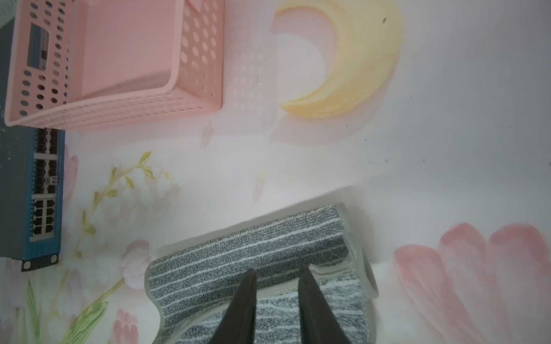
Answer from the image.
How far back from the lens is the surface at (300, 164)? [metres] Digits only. 0.218
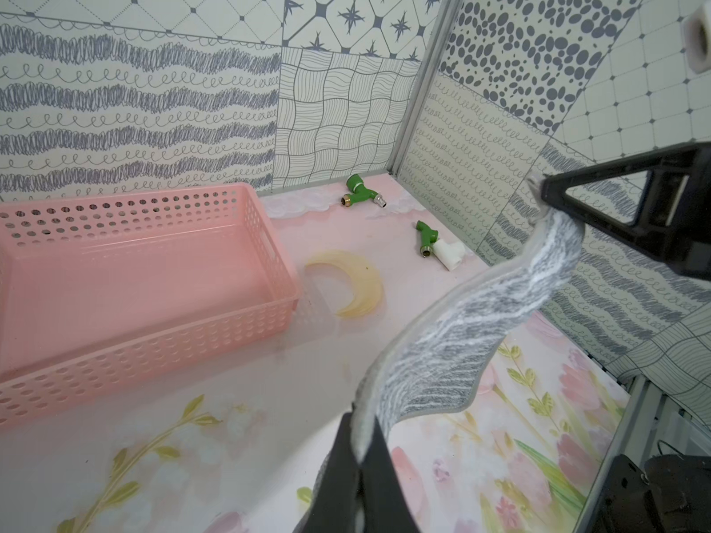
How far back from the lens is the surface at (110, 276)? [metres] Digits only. 0.444
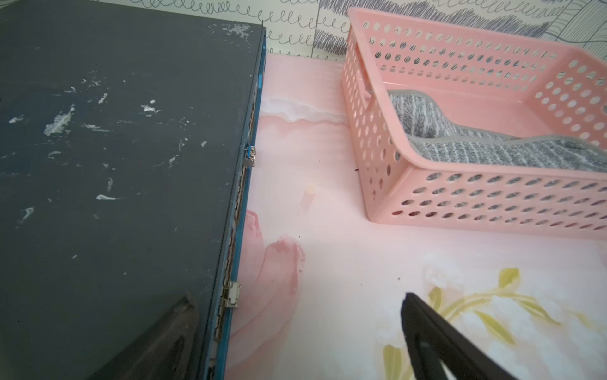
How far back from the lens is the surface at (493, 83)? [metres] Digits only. 0.335
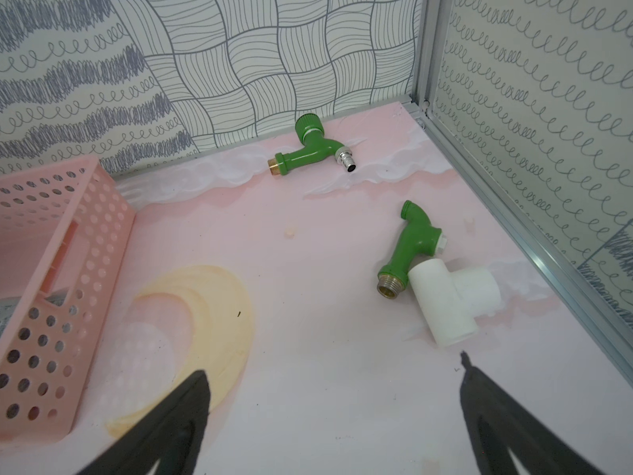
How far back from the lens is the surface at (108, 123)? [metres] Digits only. 0.413
